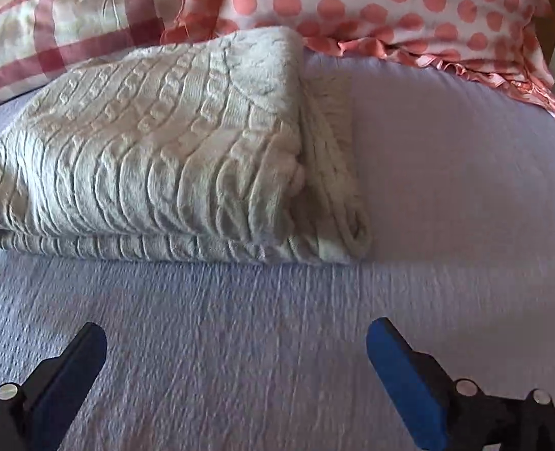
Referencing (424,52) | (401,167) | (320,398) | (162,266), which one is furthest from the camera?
(424,52)

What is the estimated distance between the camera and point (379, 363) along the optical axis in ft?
0.306

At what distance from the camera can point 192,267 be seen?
13.4 centimetres

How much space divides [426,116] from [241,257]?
0.655 ft

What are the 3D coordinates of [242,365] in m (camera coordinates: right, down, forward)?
(-0.012, 0.051, 0.106)

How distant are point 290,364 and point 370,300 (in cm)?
4.4

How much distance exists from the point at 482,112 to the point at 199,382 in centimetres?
31.7

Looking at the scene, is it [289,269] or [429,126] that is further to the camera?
[429,126]

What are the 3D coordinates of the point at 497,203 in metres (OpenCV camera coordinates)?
(0.148, -0.016, 0.171)

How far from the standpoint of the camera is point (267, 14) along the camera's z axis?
0.271 meters

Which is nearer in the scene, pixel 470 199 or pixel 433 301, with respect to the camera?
pixel 433 301

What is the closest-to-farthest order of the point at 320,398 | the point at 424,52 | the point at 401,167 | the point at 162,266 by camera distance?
the point at 320,398
the point at 162,266
the point at 401,167
the point at 424,52

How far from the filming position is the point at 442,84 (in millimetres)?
270

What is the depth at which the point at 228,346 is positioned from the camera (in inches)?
4.34

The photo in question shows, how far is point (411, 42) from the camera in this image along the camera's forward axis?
286 millimetres

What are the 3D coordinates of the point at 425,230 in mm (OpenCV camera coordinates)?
(80, 2, 156)

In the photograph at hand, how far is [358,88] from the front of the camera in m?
0.247

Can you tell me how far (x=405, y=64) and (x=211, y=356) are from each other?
0.333 m

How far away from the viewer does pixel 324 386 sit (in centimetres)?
10.1

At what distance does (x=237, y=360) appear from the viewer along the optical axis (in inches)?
4.22

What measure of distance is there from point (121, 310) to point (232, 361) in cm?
5.3

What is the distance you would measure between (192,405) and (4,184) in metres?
0.144

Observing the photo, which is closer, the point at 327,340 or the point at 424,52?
the point at 327,340
